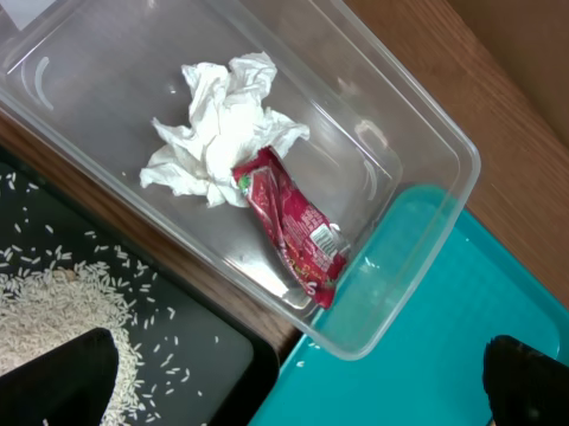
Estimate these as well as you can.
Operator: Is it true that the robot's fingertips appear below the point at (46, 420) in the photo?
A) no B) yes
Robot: A
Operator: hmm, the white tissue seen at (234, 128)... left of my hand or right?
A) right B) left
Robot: B
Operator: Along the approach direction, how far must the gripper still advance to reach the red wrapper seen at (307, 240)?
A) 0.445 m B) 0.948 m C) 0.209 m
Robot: C
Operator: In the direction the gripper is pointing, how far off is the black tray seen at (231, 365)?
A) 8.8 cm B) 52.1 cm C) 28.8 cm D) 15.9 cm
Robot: D
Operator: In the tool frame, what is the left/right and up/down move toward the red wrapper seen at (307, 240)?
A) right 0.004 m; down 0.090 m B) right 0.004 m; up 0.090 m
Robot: A
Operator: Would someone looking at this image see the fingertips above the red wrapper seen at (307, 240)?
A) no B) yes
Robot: A
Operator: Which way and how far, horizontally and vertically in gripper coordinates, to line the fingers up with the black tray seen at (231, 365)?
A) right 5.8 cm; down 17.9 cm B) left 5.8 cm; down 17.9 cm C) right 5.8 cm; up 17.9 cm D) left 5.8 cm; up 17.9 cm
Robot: B
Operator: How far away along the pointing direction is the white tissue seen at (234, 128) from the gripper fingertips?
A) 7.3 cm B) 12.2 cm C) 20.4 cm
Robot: C
